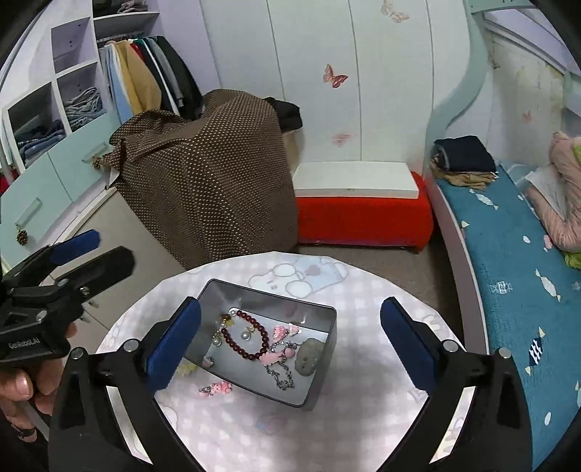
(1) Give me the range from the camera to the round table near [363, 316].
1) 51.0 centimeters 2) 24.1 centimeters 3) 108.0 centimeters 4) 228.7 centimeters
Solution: 2) 24.1 centimeters
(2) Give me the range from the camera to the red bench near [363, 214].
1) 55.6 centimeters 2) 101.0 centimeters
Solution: 2) 101.0 centimeters
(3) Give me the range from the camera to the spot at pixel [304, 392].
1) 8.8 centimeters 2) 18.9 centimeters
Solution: 2) 18.9 centimeters
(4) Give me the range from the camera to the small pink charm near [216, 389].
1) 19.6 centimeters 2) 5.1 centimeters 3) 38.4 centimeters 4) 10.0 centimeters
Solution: 1) 19.6 centimeters
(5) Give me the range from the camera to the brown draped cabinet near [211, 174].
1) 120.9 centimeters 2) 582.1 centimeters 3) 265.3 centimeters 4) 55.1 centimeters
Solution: 4) 55.1 centimeters
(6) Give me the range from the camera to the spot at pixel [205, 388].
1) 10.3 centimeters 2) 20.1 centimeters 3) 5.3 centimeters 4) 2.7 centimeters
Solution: 2) 20.1 centimeters
